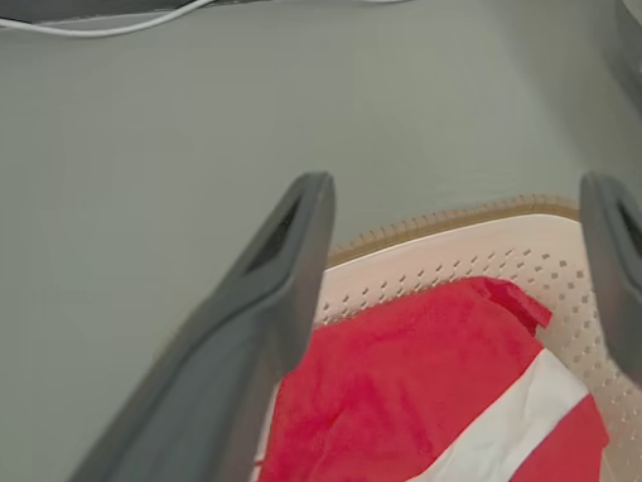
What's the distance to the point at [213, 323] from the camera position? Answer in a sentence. In this image, the depth of the point at [213, 323] is roughly 8.5 centimetres.
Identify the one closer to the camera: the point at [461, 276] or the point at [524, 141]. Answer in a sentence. Between the point at [524, 141] and the point at [461, 276], the nearer to the camera turns out to be the point at [461, 276].
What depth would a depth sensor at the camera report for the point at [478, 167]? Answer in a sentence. Looking through the camera, the point at [478, 167] is about 49.6 centimetres away.
